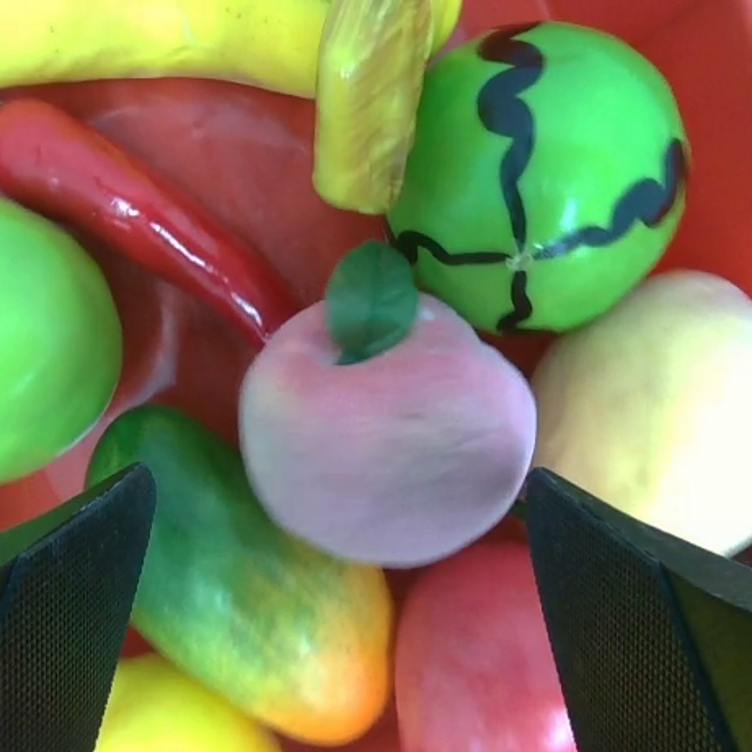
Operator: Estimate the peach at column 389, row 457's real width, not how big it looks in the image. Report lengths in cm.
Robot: I'd put it at 7.1 cm.
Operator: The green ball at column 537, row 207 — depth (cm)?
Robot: 14.4 cm.
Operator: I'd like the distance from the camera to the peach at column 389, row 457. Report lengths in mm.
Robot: Depth: 146 mm.
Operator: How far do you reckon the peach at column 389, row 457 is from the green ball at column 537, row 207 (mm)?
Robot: Around 66 mm.
